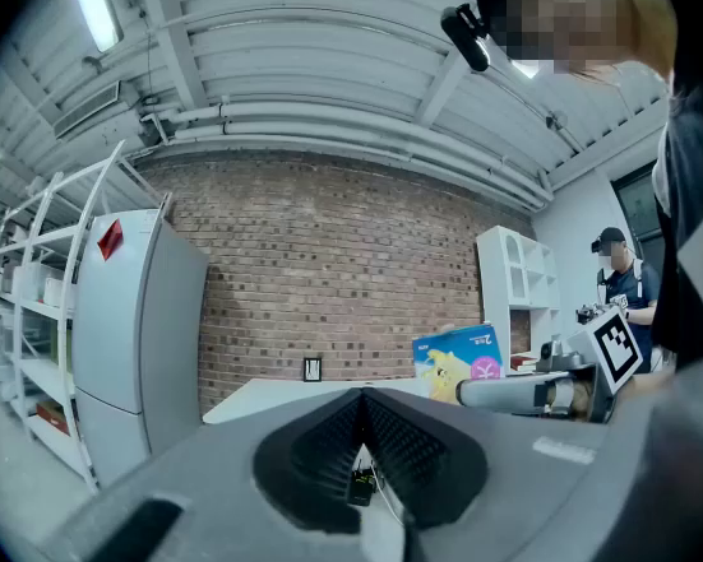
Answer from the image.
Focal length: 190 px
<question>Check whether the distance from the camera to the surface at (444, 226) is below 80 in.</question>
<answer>yes</answer>
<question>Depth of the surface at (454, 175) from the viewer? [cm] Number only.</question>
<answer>157.6</answer>
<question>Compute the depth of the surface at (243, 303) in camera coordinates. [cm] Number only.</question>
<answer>113.8</answer>
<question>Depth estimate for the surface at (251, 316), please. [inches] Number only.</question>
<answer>44.6</answer>
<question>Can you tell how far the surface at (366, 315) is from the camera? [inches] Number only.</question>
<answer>50.1</answer>
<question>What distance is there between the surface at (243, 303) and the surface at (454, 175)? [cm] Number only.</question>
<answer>207.0</answer>
